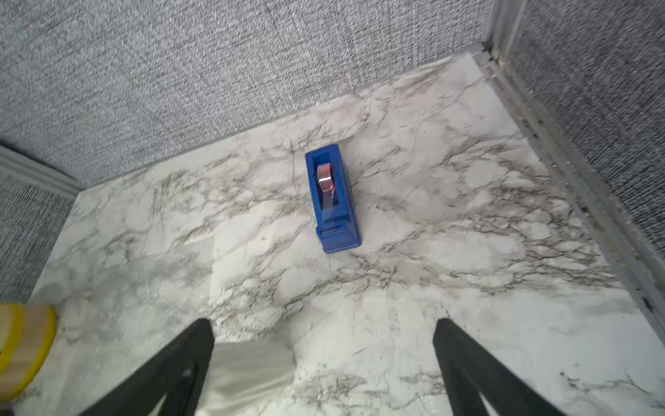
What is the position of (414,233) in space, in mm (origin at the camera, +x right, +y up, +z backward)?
(137, -44, -351)

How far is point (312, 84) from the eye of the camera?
0.53m

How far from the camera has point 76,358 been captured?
44.4 centimetres

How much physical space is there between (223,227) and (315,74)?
36.4cm

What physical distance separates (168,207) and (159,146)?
19.5cm

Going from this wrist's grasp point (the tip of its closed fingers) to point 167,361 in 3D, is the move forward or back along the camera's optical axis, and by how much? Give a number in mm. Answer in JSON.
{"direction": "back", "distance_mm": 24}

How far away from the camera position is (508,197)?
0.33 meters

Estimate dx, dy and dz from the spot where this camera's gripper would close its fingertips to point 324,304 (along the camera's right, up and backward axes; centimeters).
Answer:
(0.0, -9.1, -25.1)

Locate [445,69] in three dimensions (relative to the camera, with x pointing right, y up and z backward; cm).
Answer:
(24.8, 25.3, -47.4)

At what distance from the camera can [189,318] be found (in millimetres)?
408

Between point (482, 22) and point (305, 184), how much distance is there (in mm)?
460

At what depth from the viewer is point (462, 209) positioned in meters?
0.34

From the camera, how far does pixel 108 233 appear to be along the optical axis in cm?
58.4

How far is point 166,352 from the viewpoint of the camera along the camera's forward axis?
0.07m

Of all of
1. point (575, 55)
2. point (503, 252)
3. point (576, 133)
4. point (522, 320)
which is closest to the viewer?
point (522, 320)

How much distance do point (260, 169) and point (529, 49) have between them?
556 mm

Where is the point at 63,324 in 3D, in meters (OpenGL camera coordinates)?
(-0.555, -0.244, -0.495)

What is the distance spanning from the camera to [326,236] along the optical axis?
0.33 meters

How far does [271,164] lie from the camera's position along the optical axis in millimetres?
510

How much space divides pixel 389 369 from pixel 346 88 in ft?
1.66

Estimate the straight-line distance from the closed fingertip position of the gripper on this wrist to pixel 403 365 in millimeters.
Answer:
255

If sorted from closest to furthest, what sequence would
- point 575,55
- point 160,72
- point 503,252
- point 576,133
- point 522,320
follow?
point 522,320, point 503,252, point 575,55, point 576,133, point 160,72

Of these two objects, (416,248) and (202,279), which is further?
(202,279)

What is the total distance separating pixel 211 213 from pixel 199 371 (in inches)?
18.16

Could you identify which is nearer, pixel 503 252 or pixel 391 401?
pixel 391 401

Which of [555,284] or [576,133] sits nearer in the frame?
[555,284]

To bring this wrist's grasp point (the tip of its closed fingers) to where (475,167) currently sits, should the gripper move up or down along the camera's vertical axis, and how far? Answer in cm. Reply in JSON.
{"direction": "up", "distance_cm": 10.2}
